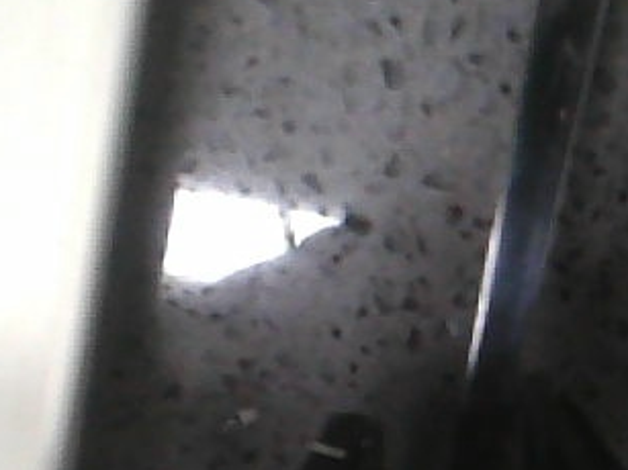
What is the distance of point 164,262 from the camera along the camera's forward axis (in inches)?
5.03

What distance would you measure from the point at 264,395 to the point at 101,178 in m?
0.034

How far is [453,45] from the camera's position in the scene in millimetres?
118

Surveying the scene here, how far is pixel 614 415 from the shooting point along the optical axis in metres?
0.125

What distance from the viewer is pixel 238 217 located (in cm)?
12.6

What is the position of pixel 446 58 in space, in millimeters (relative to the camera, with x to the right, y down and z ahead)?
(16, -21, 119)

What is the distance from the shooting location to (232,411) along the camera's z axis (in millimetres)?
131

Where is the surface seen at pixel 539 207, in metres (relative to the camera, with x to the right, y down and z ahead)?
(0.027, -0.003, 0.120)

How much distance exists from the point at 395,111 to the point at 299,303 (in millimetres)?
27

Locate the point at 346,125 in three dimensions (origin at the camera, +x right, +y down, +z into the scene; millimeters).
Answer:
(4, -13, 122)

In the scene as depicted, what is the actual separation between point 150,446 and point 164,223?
29 mm

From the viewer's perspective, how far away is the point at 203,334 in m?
0.129

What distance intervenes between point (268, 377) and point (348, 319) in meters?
0.013

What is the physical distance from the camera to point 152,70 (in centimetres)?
12.3

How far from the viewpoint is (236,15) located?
0.396 ft

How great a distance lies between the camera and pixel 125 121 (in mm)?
124

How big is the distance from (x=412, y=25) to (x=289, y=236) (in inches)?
1.17
